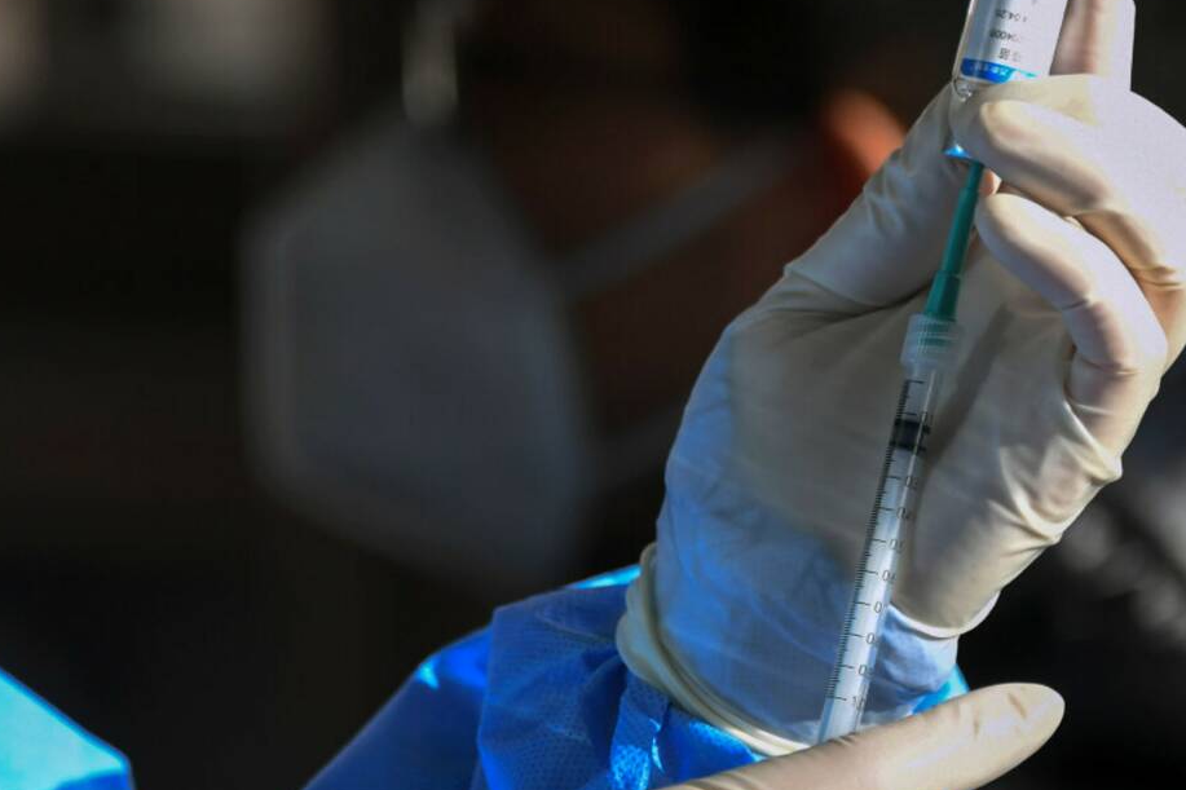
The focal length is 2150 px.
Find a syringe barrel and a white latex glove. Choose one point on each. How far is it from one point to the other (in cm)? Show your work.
Syringe barrel: pixel (889, 521), depth ≈ 35.8 cm
White latex glove: pixel (1012, 383), depth ≈ 35.6 cm
Offset across the image ≈ 3.1 cm
Depth offset = 35.8 - 35.6 = 0.2 cm
Straight-line distance = √(offset across the image² + depth offset²) = √(3.1² + 0.2²) = 3.1 cm
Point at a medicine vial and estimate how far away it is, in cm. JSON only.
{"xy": [1010, 22], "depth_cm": 34.4}
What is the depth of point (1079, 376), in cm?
34.5
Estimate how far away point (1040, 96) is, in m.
0.342
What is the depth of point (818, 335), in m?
0.386
